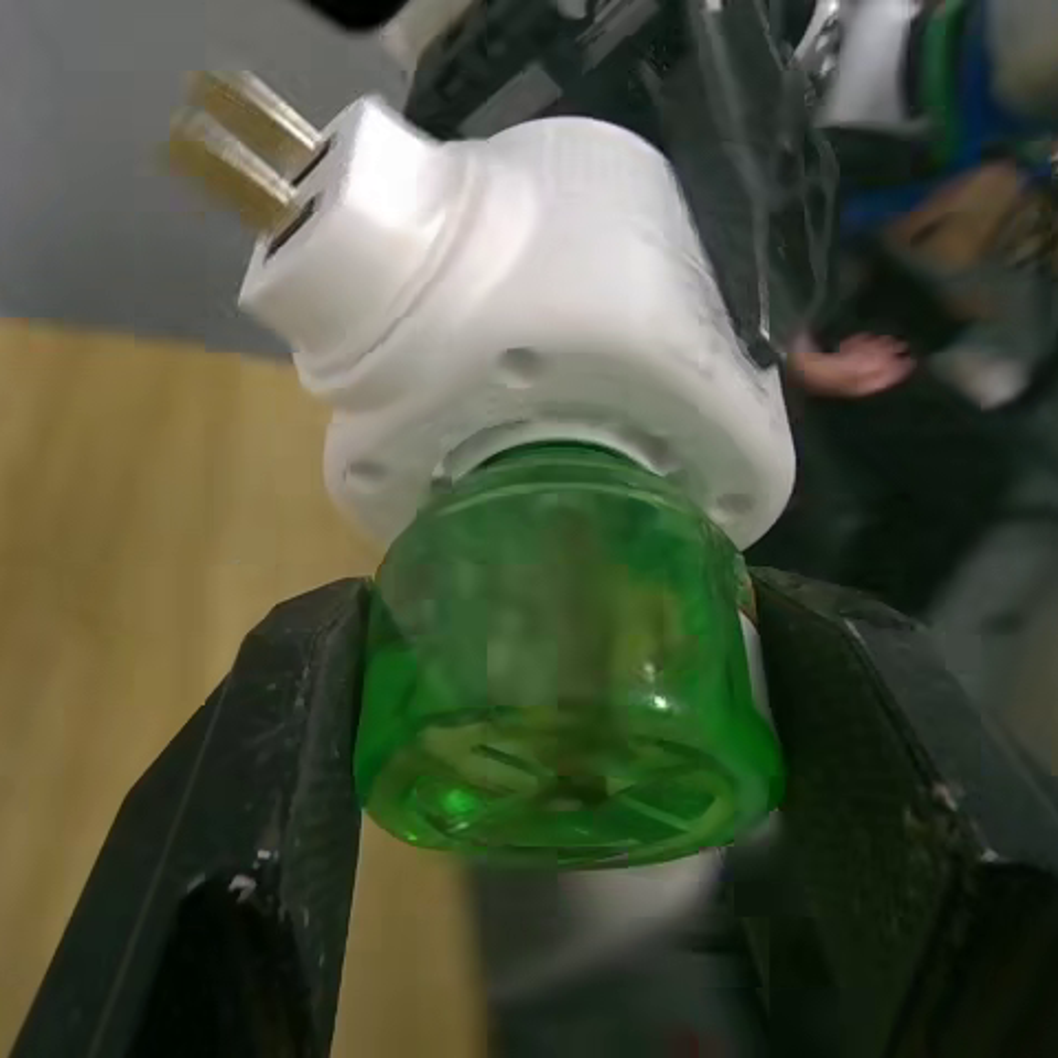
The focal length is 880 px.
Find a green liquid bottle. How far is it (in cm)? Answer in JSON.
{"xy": [558, 673], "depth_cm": 7.2}
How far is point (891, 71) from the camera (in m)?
0.28
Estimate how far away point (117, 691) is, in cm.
34.8
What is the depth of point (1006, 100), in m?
0.27
